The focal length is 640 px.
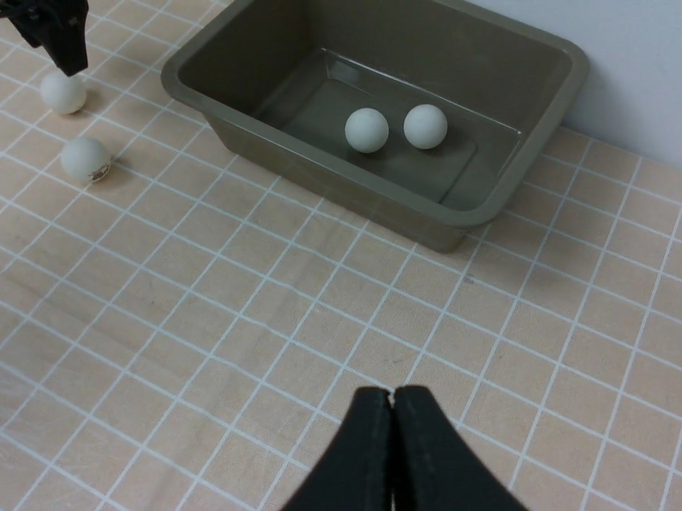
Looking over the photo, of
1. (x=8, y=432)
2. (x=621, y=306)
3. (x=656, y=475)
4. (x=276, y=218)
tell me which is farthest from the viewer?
(x=276, y=218)

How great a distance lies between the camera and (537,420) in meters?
0.46

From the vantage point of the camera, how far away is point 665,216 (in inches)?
21.95

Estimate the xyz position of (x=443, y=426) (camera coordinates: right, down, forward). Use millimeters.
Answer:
(16, 26, 97)

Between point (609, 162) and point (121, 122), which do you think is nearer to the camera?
point (609, 162)

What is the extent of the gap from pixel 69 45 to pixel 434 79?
1.073ft

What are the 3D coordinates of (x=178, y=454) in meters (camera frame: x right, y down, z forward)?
(-0.113, 0.139, 0.454)

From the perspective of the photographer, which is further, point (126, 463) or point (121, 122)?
point (121, 122)

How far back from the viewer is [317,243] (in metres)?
0.55

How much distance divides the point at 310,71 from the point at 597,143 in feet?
0.96

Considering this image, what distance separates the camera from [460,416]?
463mm

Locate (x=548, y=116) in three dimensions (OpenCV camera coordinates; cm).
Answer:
(16.3, -11.0, 50.5)

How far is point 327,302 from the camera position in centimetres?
51.7

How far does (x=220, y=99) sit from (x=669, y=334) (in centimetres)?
43.0

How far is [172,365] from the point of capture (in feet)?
1.61

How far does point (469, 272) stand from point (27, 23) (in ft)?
1.33

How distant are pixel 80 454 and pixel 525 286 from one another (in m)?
0.36

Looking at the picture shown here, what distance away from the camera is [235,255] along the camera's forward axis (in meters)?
0.55

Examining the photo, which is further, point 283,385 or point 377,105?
point 377,105

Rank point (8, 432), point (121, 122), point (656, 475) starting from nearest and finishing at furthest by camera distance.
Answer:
point (656, 475), point (8, 432), point (121, 122)

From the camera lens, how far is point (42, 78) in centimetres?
66.8

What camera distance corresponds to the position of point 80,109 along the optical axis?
0.64 m

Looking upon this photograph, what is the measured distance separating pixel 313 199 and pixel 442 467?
1.636 feet
